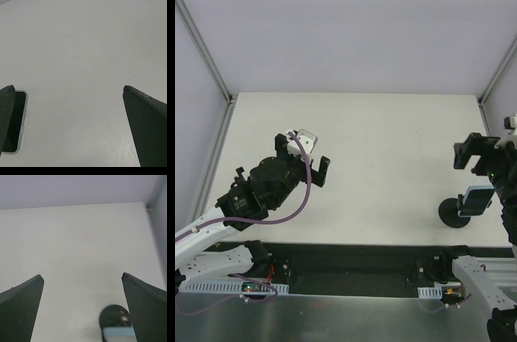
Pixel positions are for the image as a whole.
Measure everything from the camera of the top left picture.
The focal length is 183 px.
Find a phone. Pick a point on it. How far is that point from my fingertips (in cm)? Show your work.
Where the fingertips would meet: pixel (68, 89), depth ~ 14.9 cm
Phone: pixel (16, 121), depth ~ 44.1 cm
Ahead = object depth - fingertip depth = 44.1 - 14.9 = 29.2 cm
Right of the fingertips ~ -13.0 cm
Down from the fingertips ~ 11.1 cm
Distance = sqrt(ahead**2 + right**2 + down**2) = sqrt(29.2**2 + (-13.0)**2 + 11.1**2) = 33.8 cm
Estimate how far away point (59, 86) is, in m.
0.479
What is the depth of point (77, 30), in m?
0.555
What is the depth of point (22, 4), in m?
0.640
